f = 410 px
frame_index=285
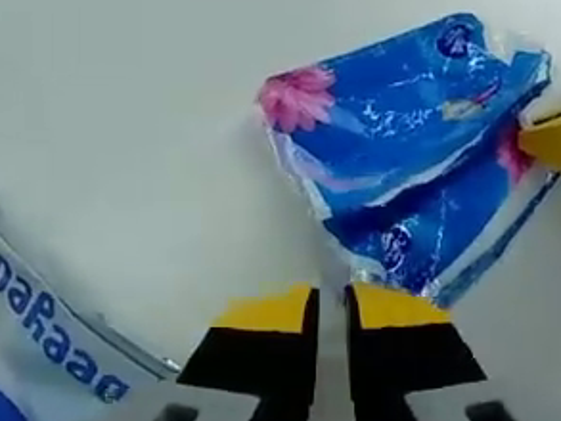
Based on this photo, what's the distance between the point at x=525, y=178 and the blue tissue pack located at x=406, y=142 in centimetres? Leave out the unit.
7.9

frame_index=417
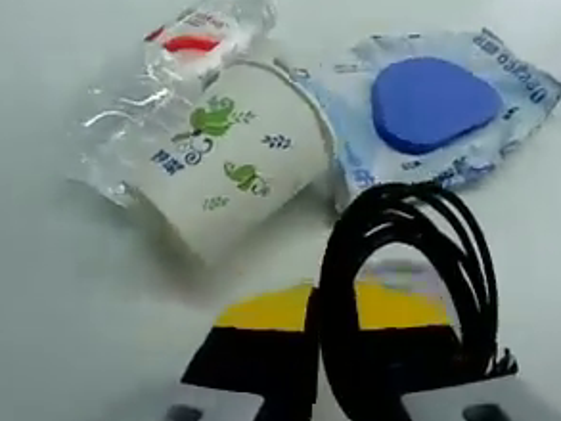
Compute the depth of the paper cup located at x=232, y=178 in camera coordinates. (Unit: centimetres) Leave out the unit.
16.3

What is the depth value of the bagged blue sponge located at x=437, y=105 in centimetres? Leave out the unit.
24.9

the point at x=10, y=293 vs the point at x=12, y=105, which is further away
point at x=12, y=105

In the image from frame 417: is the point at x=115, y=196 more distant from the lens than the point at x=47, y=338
yes

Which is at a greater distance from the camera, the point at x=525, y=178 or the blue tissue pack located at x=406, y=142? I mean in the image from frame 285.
point at x=525, y=178

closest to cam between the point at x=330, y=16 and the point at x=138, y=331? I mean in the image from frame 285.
point at x=138, y=331

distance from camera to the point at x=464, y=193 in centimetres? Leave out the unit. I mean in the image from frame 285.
16.0

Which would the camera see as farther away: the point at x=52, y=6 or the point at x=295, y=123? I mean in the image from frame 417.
point at x=52, y=6

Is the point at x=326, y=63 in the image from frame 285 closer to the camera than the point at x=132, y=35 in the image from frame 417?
yes

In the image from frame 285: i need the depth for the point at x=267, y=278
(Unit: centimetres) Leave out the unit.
14.0

